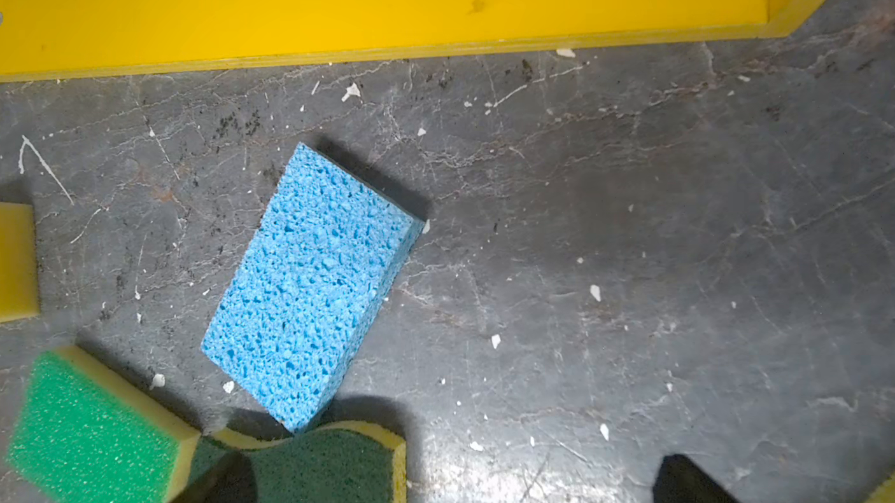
- Would pushing the light blue sponge @ (333, 241) to the right, as seen from the camera, move it toward the bright green sponge @ (104, 448)?
- no
- If I push the bright green sponge @ (104, 448) from its left side, will it move toward the centre or away from the centre of the photo?
- toward the centre
